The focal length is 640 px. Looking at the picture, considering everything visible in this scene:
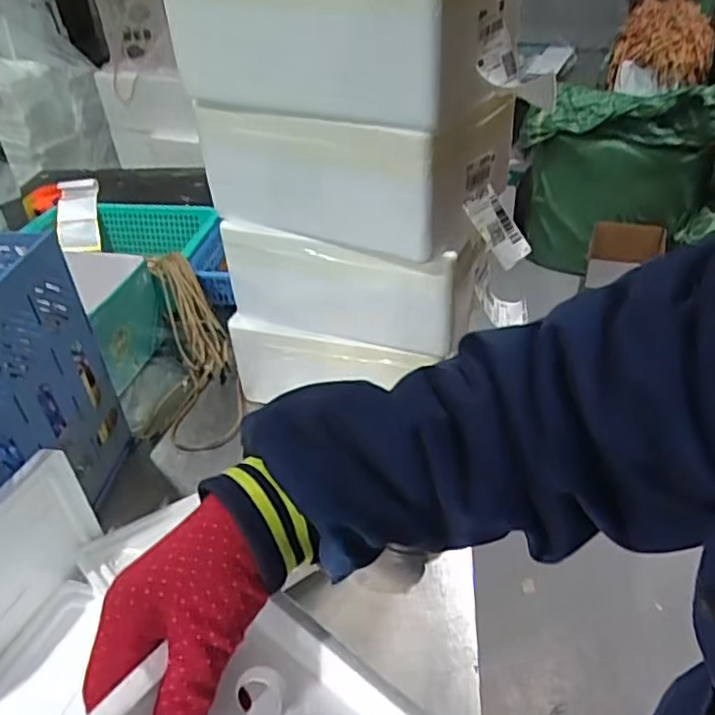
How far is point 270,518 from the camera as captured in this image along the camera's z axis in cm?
31.7

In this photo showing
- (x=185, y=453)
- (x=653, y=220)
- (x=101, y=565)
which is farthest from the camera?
(x=653, y=220)

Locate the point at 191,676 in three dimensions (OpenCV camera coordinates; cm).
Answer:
(-7.5, 14.5, 29.0)

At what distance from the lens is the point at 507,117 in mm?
691

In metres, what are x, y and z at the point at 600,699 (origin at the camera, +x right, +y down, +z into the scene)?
(0.489, 0.687, 1.252)

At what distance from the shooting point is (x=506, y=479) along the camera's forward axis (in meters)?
0.338

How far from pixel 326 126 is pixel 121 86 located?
1614 millimetres

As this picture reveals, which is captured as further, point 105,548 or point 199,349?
point 199,349

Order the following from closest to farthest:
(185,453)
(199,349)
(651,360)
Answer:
(651,360) → (185,453) → (199,349)

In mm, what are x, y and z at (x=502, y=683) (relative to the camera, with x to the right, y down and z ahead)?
(300, 674, 1296)

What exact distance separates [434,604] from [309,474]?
1.338 feet

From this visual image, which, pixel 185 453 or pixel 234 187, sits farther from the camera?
pixel 185 453

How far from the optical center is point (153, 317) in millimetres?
1031

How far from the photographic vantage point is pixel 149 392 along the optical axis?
0.946m

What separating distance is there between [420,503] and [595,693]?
47.10 inches

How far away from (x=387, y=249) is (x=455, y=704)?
0.446 metres

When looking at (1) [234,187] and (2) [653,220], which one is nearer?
(1) [234,187]

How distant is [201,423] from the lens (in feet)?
2.917

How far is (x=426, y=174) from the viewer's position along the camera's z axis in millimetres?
588

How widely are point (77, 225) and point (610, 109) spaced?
1.567 m

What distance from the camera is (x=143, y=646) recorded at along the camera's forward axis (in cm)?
29.9

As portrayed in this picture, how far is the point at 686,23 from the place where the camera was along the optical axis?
1.937 m

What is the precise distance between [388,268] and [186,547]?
0.451 metres
